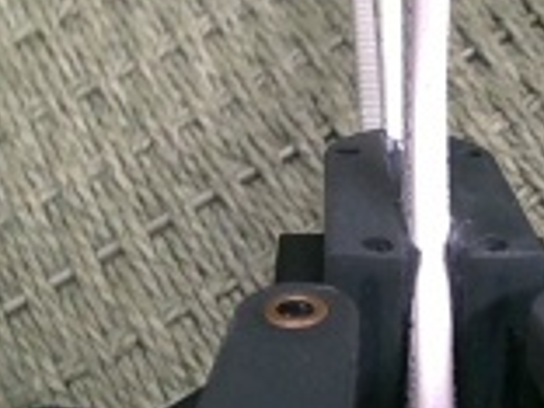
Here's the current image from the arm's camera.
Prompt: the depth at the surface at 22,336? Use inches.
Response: I'd estimate 7.8 in.

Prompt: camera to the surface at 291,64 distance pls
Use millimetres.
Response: I'd say 223 mm.

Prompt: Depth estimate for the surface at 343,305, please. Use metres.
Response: That's 0.078 m.

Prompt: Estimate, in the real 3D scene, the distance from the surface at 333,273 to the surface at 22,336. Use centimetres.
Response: My estimate is 13.5 cm.

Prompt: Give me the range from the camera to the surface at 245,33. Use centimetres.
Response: 22.8 cm from the camera.

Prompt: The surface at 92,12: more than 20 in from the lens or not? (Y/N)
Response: N

